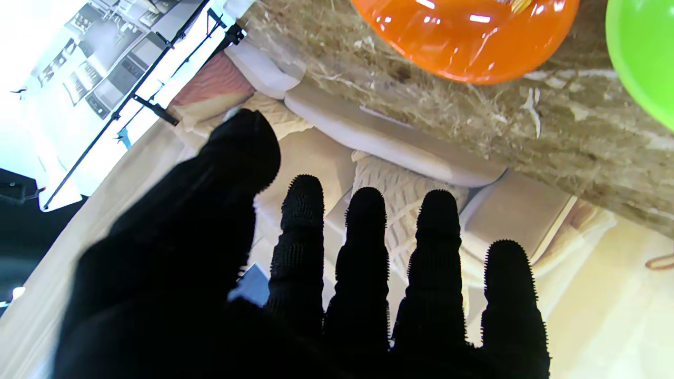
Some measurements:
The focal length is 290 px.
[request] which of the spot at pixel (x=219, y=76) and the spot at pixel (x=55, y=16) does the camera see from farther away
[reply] spot at pixel (x=55, y=16)
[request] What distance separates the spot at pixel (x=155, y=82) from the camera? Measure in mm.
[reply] 1587
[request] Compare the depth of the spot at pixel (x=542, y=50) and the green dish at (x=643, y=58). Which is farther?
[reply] spot at pixel (x=542, y=50)
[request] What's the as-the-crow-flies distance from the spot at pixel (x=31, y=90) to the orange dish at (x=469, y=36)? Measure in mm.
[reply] 3029
